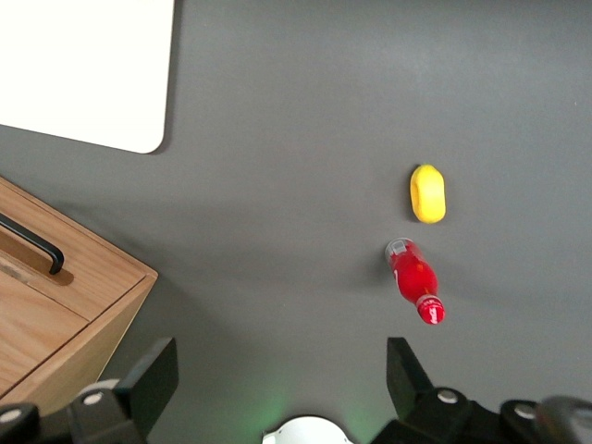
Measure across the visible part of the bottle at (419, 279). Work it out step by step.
Actual size: about 5.0 cm
Endpoints: (400, 289), (434, 272)
Size in pixels = sqrt((434 - 400)^2 + (289 - 272)^2) = 38 px
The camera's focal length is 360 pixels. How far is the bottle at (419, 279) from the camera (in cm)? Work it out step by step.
Distance from the camera = focal length * actual size / size in pixels = 360 * 5.0 / 38 = 47.4 cm
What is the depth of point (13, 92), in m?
0.527
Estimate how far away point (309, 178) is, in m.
0.546
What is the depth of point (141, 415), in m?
0.111
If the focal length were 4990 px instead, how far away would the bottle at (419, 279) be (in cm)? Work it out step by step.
Distance from the camera = focal length * actual size / size in pixels = 4990 * 5.0 / 38 = 656.6 cm
